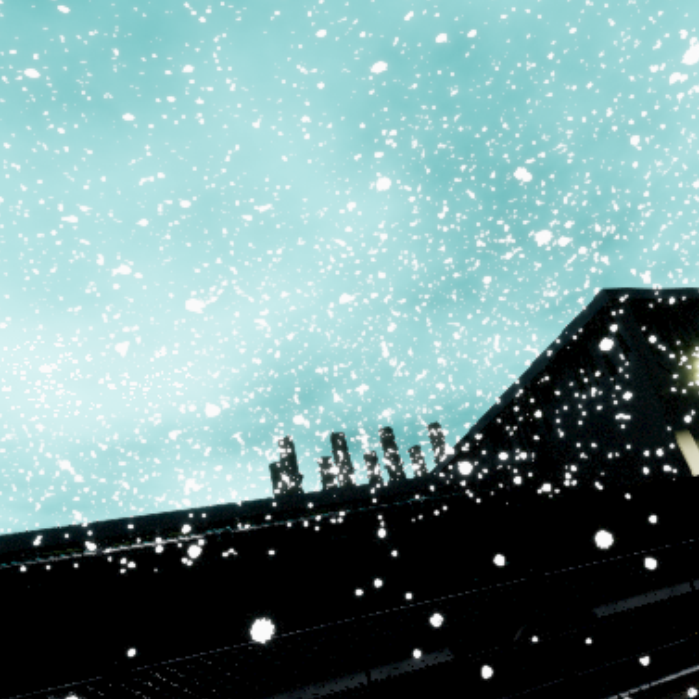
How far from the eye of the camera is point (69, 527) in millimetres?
26221

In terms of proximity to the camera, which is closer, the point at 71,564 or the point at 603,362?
the point at 71,564

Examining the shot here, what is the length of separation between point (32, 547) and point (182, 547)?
5.83 metres

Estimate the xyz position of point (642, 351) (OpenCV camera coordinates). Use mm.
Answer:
(14072, 190, 27024)

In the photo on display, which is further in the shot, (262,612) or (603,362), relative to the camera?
(603,362)

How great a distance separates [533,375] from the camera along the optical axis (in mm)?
33782

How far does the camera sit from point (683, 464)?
955 inches

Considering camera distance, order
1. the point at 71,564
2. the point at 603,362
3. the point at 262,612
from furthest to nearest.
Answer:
1. the point at 603,362
2. the point at 71,564
3. the point at 262,612

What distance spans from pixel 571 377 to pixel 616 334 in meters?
4.71

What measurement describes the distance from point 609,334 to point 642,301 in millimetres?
2268

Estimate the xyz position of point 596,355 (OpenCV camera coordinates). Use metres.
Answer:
(13.15, 0.42, 30.23)

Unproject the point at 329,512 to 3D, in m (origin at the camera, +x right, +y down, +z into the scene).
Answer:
(-0.88, 8.12, 28.69)

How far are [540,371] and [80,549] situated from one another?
24.8 m

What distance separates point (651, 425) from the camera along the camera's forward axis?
26.6m

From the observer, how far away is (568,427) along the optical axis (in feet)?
107

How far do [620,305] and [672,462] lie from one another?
8127 mm

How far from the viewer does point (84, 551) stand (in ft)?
83.7

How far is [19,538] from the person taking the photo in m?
25.6

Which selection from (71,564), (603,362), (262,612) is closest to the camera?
(262,612)

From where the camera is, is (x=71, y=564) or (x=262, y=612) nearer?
(x=262, y=612)

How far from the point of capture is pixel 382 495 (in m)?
30.3

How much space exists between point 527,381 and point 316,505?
14.5 meters

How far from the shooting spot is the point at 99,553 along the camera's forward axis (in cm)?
2530
